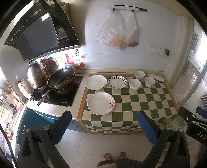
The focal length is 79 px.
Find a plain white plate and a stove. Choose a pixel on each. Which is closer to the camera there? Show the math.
Plain white plate: at (96, 82), depth ≈ 78.7 cm
Stove: at (58, 95), depth ≈ 68.7 cm
Compare the depths: 68.7 < 78.7
Answer: stove
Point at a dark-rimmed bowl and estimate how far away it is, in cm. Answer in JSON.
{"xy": [139, 75], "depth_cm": 77.8}
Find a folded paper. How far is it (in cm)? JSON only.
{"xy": [156, 78], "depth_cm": 75.3}
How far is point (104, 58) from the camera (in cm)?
77.5
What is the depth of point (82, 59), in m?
0.803
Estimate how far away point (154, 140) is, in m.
0.054
